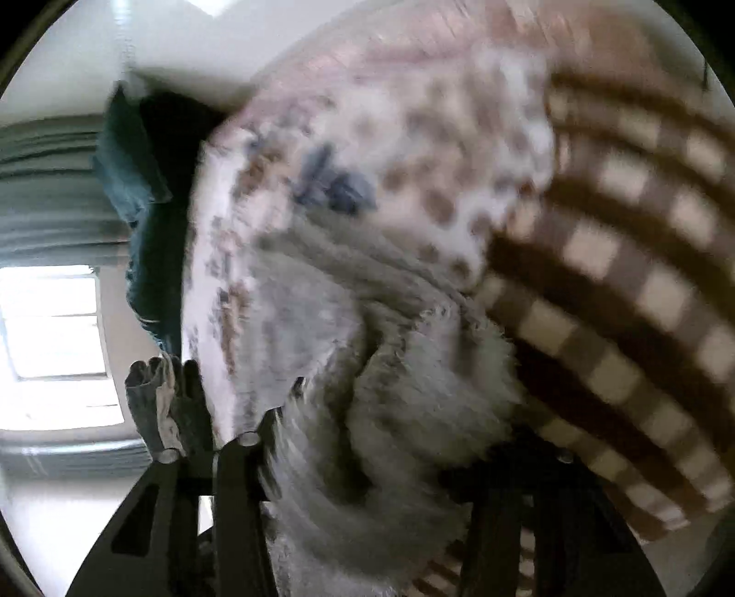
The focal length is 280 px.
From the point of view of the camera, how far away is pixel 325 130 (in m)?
0.184

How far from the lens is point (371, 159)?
14.7 centimetres

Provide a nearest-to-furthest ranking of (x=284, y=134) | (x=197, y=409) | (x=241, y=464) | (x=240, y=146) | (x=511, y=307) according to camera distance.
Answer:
(x=241, y=464) < (x=511, y=307) < (x=284, y=134) < (x=240, y=146) < (x=197, y=409)

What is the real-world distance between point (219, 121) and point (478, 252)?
0.874 meters

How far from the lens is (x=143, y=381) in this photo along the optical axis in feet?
1.635

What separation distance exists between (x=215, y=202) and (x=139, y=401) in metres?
0.463

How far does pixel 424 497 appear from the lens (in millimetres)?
63

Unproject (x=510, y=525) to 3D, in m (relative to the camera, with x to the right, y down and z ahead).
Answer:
(0.032, 0.046, 0.040)

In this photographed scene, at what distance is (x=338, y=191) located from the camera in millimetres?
169

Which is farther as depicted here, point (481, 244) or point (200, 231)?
point (200, 231)

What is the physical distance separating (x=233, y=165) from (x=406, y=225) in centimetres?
38.6

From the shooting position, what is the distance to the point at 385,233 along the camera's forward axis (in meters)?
0.139

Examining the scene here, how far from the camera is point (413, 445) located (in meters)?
0.071

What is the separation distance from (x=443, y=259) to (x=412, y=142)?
2.65 inches

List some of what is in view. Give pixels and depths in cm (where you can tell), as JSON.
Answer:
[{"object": "pants", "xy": [395, 391], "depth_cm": 8.2}, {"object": "brown checkered cloth", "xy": [620, 285]}, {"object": "bright window", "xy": [51, 322]}]

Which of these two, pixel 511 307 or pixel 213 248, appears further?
pixel 213 248

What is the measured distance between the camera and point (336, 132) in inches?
6.78

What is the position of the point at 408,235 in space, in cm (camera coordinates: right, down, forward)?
(2.2, -3.7, 12.9)
